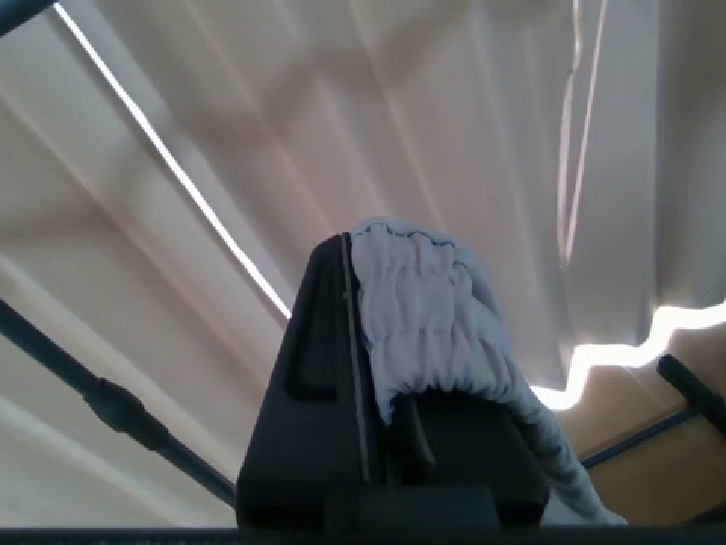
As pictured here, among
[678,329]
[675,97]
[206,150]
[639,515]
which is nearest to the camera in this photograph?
[206,150]

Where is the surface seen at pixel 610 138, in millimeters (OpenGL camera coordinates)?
(386, 210, -807)

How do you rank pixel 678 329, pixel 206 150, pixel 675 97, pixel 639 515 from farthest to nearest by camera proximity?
pixel 678 329, pixel 639 515, pixel 675 97, pixel 206 150

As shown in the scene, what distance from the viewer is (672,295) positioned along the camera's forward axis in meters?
1.115

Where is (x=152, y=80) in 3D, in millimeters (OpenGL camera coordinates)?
(-239, 216, -539)

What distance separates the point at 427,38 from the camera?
635 mm

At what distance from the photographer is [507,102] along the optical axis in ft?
2.348

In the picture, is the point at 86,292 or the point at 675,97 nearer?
the point at 86,292

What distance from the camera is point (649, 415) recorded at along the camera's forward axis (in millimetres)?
1083

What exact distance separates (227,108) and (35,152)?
232 millimetres

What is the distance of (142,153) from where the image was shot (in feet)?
1.907

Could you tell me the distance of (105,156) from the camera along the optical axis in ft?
1.898

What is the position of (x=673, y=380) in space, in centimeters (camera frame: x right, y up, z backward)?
(66.2, -23.2, -110.7)

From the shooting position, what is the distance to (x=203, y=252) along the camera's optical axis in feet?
2.277

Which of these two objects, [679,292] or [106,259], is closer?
[106,259]

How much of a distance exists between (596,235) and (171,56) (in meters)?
0.776

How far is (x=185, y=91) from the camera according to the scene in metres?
0.561

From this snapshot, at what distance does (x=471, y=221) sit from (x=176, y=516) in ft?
2.920

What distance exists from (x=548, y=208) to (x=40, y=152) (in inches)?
30.03

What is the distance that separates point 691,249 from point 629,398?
34.2cm

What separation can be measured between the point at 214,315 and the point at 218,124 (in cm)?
32.5

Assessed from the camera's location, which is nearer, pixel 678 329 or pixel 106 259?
pixel 106 259

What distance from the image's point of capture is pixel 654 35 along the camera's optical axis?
716 mm
